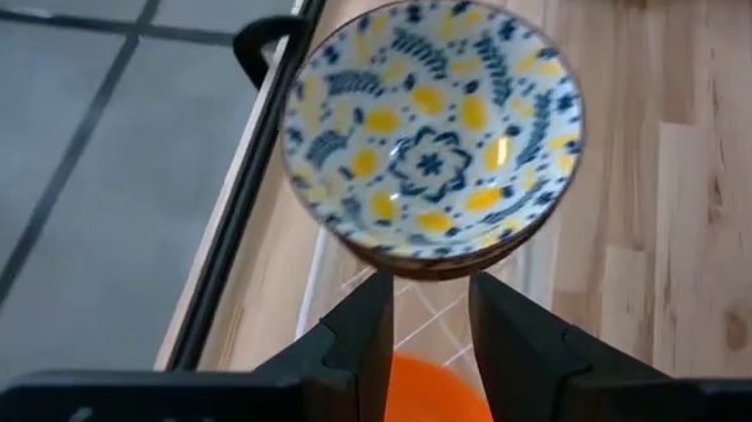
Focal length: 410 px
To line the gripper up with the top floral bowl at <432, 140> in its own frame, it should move 0.5 centimetres to the right and 2.3 centimetres up.
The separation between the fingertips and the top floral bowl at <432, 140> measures 11.2 centimetres.
